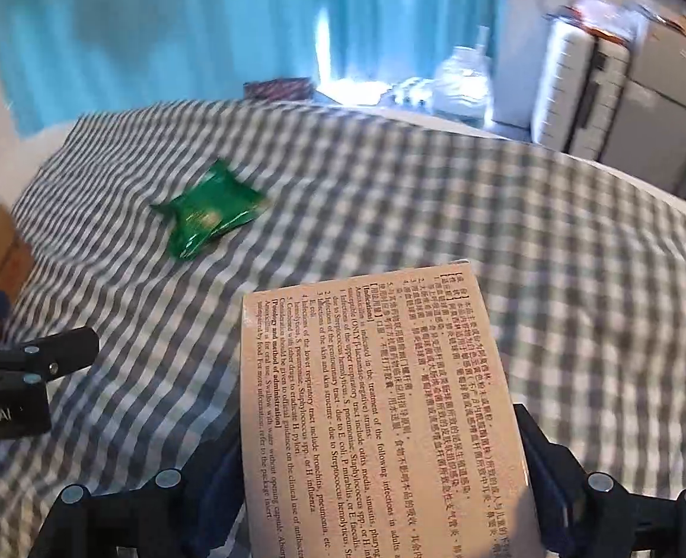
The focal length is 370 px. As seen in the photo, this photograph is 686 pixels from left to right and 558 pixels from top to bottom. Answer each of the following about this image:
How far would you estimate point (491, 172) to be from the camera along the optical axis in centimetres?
24.2

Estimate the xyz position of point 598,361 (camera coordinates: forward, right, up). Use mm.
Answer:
(163, 142, -44)

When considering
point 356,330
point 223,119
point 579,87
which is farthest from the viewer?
point 579,87

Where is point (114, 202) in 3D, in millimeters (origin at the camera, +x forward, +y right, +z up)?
(304, -228, 79)

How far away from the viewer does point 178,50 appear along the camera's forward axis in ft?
2.978

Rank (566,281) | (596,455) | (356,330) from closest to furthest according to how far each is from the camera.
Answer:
(356,330) < (596,455) < (566,281)

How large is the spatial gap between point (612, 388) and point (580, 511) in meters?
0.139

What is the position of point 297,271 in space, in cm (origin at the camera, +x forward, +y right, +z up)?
(22.8, -2.8, 0.5)

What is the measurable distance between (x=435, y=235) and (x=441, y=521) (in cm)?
18.9

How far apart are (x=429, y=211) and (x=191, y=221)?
0.170 metres

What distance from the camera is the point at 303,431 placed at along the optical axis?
0.291 feet

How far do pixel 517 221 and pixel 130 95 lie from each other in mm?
1072

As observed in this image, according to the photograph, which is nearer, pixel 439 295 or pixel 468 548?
pixel 468 548

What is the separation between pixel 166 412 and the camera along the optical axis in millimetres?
177

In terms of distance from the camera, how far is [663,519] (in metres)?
0.043

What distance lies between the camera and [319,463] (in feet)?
0.271

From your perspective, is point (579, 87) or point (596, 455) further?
point (579, 87)

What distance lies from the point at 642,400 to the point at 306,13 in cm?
197.7

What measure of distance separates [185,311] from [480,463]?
199 mm

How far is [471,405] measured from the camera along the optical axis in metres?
0.087

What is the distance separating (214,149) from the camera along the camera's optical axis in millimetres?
316

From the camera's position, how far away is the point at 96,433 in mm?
169

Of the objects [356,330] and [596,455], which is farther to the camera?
[596,455]
